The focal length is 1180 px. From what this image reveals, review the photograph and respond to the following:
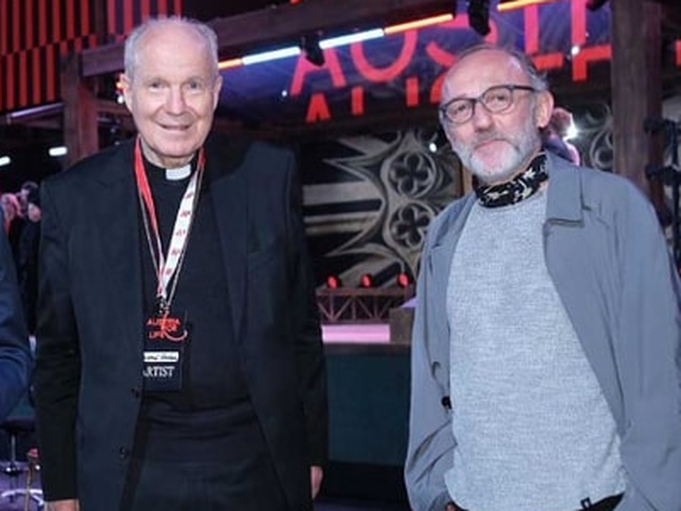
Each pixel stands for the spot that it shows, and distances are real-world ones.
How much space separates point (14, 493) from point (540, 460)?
5.55 meters

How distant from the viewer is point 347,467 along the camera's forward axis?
7282mm

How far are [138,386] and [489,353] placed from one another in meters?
0.61

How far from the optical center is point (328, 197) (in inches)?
597

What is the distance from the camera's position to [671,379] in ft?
6.30

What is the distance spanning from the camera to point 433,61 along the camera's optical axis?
1220 cm

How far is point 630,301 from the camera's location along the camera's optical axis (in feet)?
6.49

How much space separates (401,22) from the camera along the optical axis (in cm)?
846

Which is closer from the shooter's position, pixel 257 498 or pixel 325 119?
pixel 257 498

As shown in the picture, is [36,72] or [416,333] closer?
[416,333]

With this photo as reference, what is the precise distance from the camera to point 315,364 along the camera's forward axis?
87.5 inches

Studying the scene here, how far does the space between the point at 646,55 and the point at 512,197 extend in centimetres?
526

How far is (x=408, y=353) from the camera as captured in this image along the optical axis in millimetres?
6380

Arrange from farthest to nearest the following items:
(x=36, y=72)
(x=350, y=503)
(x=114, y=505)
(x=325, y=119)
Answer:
(x=325, y=119) > (x=36, y=72) > (x=350, y=503) > (x=114, y=505)

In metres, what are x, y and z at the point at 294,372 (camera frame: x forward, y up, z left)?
(2.12, -0.21, 0.08)

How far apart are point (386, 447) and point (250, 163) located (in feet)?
14.8

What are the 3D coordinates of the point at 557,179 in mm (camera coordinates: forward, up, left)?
(2078, 130, -371)

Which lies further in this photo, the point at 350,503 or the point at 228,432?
the point at 350,503

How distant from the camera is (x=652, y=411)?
75.2 inches

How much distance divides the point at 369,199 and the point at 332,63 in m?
2.52

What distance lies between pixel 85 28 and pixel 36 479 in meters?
5.51

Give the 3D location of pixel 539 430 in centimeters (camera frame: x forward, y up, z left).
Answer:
(199, -29, -33)

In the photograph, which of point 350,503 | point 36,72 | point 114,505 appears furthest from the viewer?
point 36,72
